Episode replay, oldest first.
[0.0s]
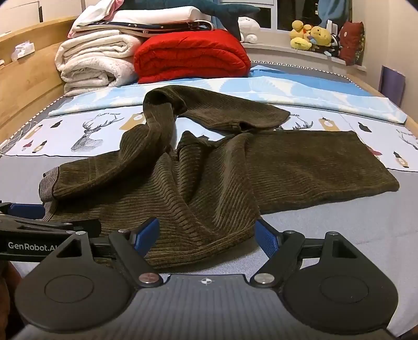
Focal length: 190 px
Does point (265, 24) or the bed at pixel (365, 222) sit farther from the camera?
point (265, 24)
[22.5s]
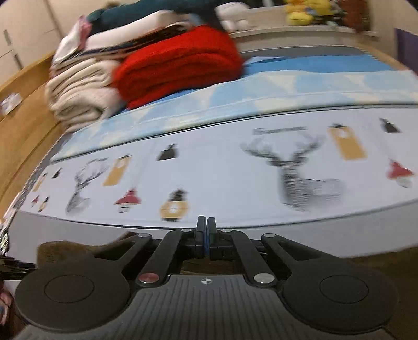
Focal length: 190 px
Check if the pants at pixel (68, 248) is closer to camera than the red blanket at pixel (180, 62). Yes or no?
yes
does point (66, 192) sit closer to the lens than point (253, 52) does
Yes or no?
yes
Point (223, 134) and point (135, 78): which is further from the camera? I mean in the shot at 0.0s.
point (135, 78)
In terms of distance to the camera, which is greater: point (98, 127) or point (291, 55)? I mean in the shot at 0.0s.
point (291, 55)
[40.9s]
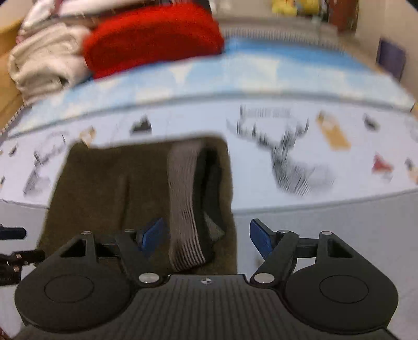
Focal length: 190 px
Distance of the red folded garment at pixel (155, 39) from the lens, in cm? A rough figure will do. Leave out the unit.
56
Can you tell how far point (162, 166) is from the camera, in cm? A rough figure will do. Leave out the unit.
24
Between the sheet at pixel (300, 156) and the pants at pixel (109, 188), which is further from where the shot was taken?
sheet
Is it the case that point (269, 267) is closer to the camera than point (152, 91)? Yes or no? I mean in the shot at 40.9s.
yes
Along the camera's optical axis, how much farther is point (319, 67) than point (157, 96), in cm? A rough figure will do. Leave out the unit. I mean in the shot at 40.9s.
9
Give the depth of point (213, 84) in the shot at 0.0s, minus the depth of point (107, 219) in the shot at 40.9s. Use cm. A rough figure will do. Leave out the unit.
56
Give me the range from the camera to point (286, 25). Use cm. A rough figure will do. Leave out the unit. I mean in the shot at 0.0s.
156
